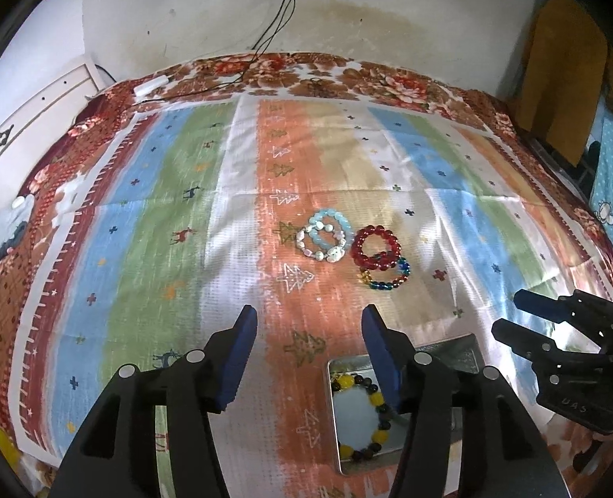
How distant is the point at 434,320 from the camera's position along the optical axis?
0.249 meters

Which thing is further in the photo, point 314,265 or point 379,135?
point 379,135

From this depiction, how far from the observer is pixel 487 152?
59.9 centimetres

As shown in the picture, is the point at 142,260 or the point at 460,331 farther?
the point at 142,260

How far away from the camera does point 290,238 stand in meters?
0.308

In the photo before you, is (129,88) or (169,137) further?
(129,88)

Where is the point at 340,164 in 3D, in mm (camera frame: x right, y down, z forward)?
(60, -150, 415)

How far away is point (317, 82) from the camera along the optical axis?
694mm

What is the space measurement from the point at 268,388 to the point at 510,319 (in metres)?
0.338

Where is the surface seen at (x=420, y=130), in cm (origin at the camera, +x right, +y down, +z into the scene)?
(31.9, -33.2, 57.5)

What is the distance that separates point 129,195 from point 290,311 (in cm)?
33.2

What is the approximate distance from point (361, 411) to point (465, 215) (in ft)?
1.201

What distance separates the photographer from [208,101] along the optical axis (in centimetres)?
57.3

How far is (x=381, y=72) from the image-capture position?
745mm

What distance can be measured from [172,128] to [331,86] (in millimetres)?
524

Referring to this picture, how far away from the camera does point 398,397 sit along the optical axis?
0.210 feet

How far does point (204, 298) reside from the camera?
24.2cm

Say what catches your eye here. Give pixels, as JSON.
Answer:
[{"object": "white shell bracelet", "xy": [322, 245]}, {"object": "yellow-and-dark bead bracelet", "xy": [366, 418]}, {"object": "multicolour bracelet", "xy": [385, 276]}, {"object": "tin", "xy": [336, 434]}]
